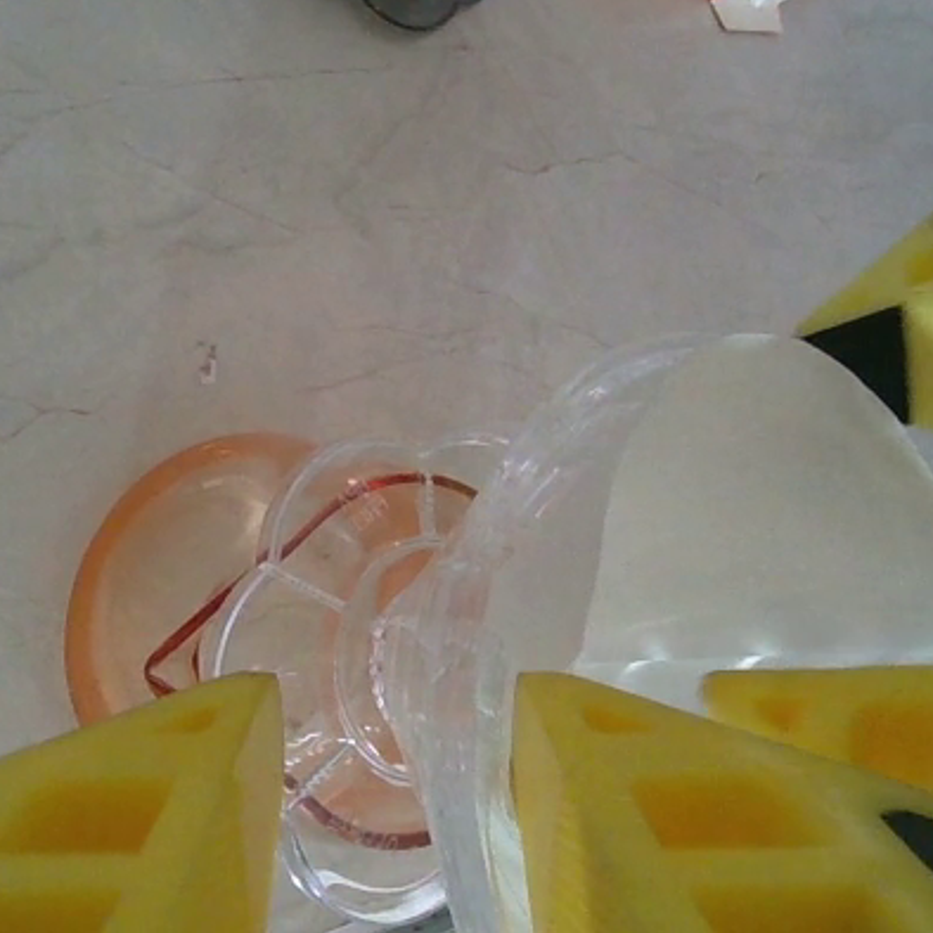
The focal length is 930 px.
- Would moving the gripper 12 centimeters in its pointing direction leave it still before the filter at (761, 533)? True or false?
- false
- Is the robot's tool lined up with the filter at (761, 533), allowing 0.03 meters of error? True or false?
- false
